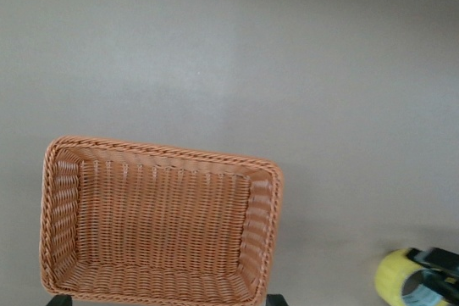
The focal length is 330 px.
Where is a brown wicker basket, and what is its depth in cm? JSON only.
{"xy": [151, 225], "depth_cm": 54.3}
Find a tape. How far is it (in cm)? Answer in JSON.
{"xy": [412, 300], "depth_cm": 57.6}
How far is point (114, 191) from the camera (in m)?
0.53
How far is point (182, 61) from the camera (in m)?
0.50
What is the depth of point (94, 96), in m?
0.50
